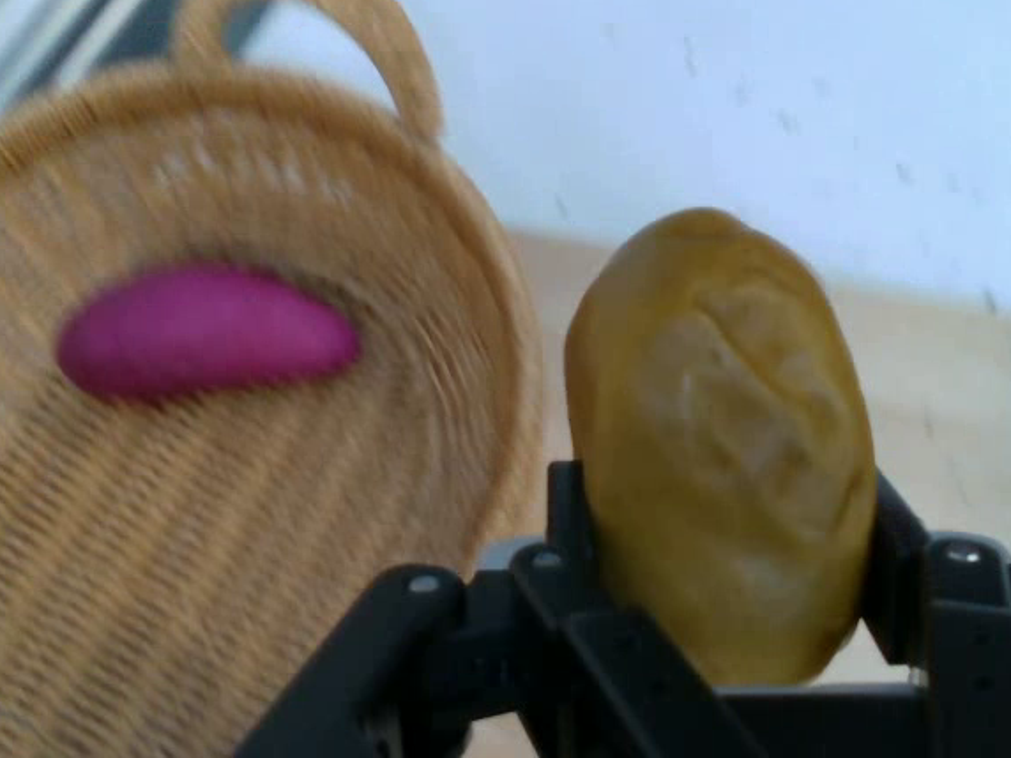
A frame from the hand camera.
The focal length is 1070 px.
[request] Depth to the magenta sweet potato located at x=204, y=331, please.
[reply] The camera is 15.7 inches from the magenta sweet potato located at x=204, y=331.
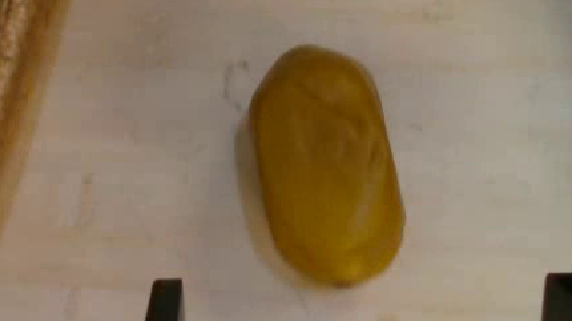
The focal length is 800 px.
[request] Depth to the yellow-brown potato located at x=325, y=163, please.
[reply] The camera is 11.1 inches from the yellow-brown potato located at x=325, y=163.
